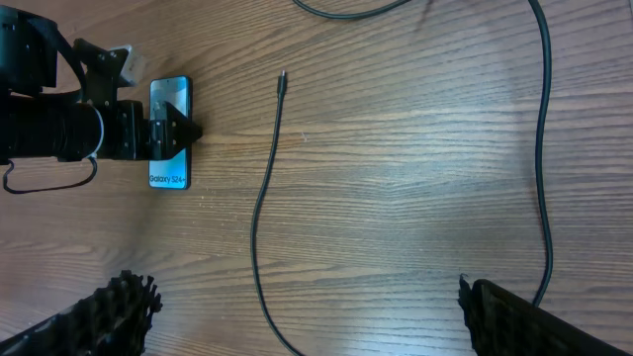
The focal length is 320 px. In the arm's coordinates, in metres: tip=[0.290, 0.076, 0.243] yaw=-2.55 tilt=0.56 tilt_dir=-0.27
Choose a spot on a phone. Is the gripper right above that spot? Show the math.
Phone: pixel (170, 89)
Spot straight below the gripper: (408, 208)
Offset right in the picture ≈ -0.323 m
Offset up in the picture ≈ 0.151 m
Picture right, in the arm's axes = (cos(yaw), sin(yaw)) = (cos(-2.55), sin(-2.55)) = (-0.830, -0.558)
Picture up, in the arm's axes = (-sin(yaw), cos(yaw)) = (0.558, -0.830)
Move = offset right × picture right + offset up × picture up = -0.323 × (-0.830, -0.558) + 0.151 × (0.558, -0.830) = (0.352, 0.055) m
Target = tip + move = (0.290, 0.076) + (0.352, 0.055) = (0.642, 0.131) m
Length of the move = √(0.352² + 0.055²) = 0.356 m
Lined up (within 0.02 m)? 0.356 ≥ 0.02, so no
